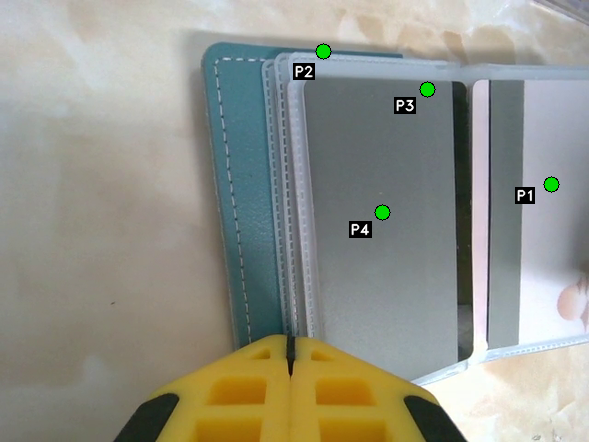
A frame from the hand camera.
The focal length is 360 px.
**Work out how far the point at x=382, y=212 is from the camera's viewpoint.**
0.096 m

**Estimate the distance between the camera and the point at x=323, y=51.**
0.099 m

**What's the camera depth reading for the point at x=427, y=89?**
0.099 m

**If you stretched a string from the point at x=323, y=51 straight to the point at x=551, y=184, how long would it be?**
0.086 m

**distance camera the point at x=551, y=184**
0.118 m

